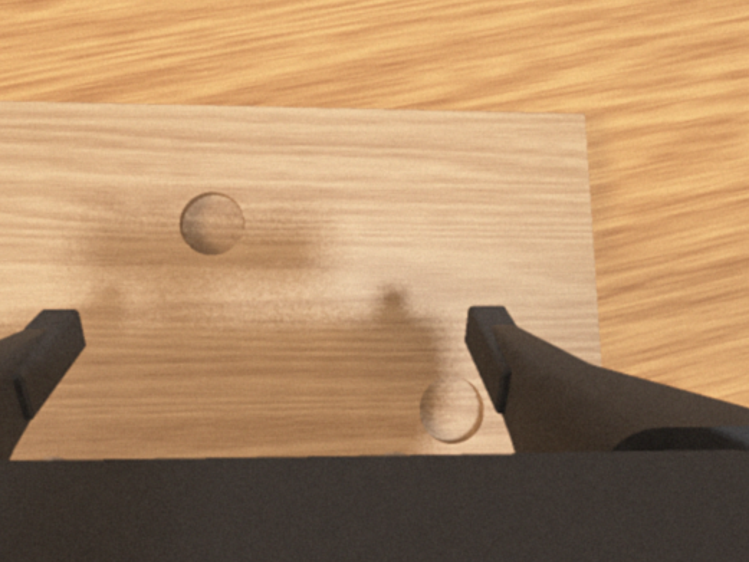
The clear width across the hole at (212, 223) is 0.8 in.
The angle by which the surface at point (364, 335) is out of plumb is 90°.
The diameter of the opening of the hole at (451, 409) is 0.8 in.
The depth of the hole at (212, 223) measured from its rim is 0.2 in.
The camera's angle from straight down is 10°.
